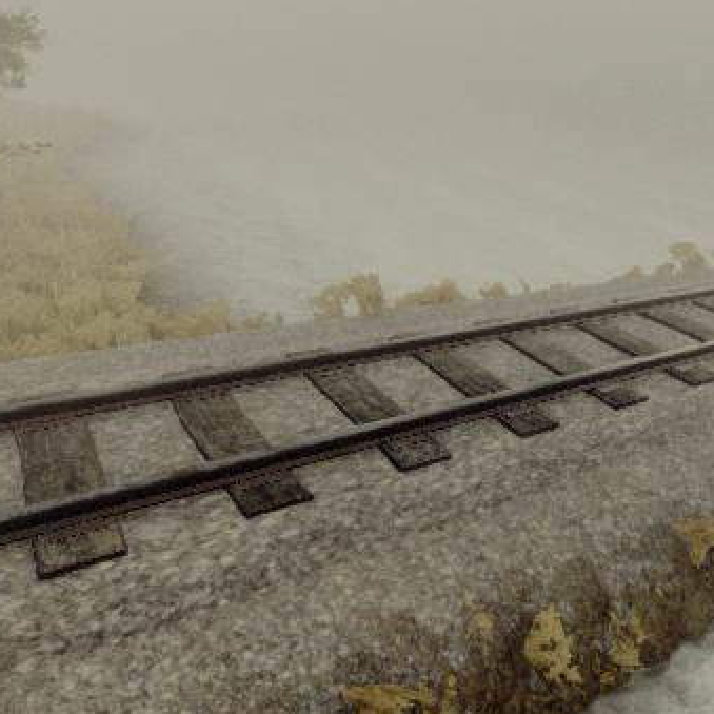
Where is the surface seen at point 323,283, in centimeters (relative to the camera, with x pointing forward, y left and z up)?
(1291, 61, 146)

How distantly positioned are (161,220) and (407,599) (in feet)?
42.0

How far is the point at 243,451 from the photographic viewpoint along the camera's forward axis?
6092mm

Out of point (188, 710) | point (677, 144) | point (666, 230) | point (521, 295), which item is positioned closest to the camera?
point (188, 710)

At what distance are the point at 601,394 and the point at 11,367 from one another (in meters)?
6.48

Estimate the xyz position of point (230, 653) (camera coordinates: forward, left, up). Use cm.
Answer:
(446, 76, -182)

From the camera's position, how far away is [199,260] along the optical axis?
13.3 meters

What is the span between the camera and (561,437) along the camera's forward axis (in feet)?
22.1

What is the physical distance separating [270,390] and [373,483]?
1.86 m

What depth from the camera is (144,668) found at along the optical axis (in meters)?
4.36

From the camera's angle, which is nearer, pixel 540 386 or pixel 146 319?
pixel 540 386

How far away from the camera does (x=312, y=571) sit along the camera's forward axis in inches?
202

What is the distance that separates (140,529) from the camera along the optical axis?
5.23 metres

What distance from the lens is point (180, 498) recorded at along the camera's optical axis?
216 inches

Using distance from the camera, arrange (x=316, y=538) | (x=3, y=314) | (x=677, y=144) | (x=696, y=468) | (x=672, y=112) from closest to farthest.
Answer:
(x=316, y=538) → (x=696, y=468) → (x=3, y=314) → (x=677, y=144) → (x=672, y=112)

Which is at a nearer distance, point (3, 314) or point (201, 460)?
point (201, 460)

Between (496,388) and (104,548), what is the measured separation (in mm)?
4240

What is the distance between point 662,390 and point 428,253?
8.66 m

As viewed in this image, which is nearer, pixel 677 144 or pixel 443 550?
pixel 443 550

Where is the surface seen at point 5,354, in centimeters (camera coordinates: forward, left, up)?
(847, 415, 7)

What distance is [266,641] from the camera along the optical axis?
456cm

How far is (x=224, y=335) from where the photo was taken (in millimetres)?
8767
